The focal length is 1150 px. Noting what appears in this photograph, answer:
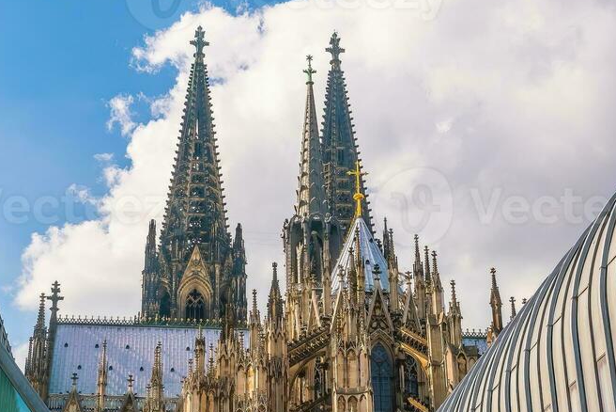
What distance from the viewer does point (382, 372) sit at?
174ft

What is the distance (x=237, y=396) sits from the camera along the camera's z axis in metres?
55.5

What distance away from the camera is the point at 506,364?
61.4 feet

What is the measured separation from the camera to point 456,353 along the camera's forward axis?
173 feet

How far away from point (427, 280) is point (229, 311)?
12668mm

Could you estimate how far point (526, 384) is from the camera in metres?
17.4

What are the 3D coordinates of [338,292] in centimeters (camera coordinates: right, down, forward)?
(153, 437, 5840)

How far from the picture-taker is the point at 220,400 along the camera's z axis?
5783 centimetres

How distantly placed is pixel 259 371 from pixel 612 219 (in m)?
38.8

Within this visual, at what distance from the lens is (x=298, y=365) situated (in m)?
56.4

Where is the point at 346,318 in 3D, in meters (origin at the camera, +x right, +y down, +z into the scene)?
(1.66, 4.97, 50.84)

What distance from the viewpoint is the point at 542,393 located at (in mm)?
16675

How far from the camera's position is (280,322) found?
183 ft

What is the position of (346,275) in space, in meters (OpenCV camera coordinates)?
(1.95, 3.59, 59.80)

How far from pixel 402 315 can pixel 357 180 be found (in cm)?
1786
